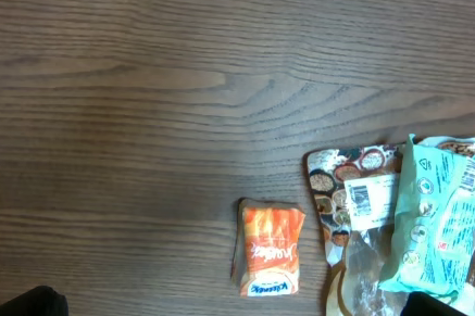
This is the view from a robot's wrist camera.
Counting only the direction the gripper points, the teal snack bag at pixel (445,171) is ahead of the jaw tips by 0.169 m.
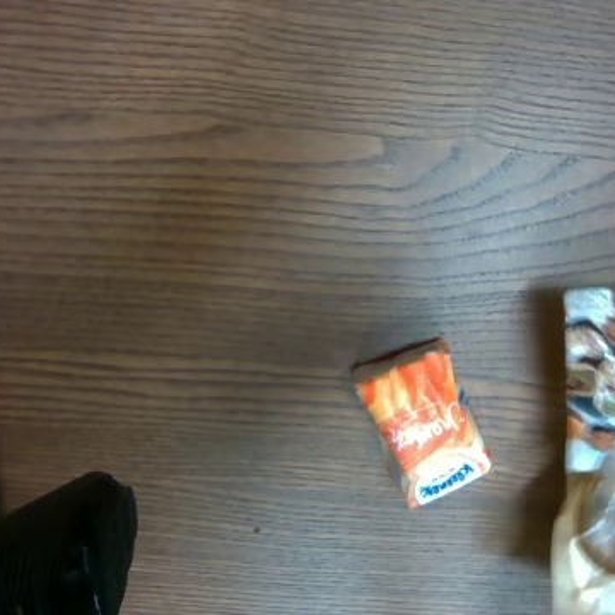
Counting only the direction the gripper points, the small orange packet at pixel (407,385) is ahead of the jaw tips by 0.160 m.
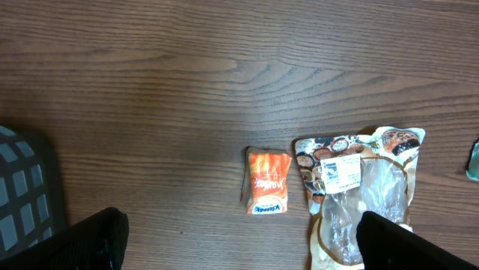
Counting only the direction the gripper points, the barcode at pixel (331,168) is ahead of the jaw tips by 0.169 m.
